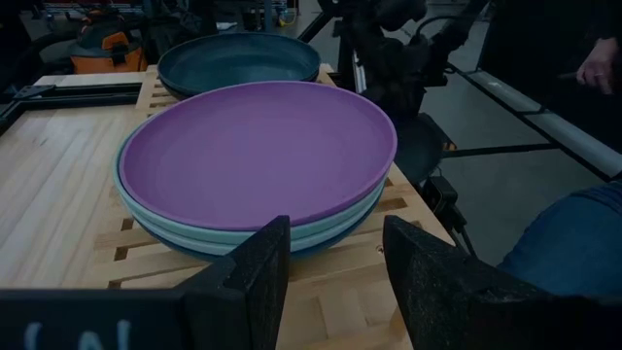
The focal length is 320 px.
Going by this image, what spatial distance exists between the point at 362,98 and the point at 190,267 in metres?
0.195

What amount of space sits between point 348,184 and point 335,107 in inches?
3.91

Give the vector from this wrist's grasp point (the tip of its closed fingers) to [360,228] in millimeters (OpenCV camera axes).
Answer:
(27, 21, 142)

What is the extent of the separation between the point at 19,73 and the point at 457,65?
367.8 cm

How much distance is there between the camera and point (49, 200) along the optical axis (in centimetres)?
47.9

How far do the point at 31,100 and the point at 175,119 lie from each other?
0.649m

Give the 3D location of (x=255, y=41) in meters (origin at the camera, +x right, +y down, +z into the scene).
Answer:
(-0.086, -0.204, 0.466)

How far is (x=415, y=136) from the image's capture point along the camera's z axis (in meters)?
0.577

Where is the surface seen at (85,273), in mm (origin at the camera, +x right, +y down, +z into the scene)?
(-286, 120, 390)

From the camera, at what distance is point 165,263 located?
21.7 centimetres

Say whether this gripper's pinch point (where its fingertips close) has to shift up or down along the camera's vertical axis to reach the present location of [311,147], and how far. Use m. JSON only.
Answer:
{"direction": "up", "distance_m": 0.046}

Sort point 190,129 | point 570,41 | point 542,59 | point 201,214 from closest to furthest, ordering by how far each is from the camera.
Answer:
point 201,214, point 190,129, point 570,41, point 542,59

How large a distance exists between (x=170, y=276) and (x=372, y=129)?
0.187m

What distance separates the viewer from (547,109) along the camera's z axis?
2271 mm

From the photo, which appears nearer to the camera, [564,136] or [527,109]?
[564,136]

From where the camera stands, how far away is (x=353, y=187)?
0.220 meters

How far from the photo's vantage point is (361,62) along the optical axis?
55.1cm

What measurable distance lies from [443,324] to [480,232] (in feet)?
5.203

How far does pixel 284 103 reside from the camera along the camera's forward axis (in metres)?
0.310

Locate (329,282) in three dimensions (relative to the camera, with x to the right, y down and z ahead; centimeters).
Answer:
(1.1, 6.9, 20.9)

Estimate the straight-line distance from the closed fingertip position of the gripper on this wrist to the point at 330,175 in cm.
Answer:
13.3

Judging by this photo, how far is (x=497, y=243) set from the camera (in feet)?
4.603

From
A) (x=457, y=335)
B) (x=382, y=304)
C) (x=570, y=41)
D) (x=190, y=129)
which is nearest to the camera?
(x=457, y=335)

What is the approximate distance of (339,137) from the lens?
275 mm

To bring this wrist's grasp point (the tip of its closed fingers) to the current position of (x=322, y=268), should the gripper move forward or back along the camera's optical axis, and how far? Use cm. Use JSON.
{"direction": "forward", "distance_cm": 10.9}

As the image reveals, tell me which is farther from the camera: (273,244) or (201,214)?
(201,214)

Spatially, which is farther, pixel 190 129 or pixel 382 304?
pixel 190 129
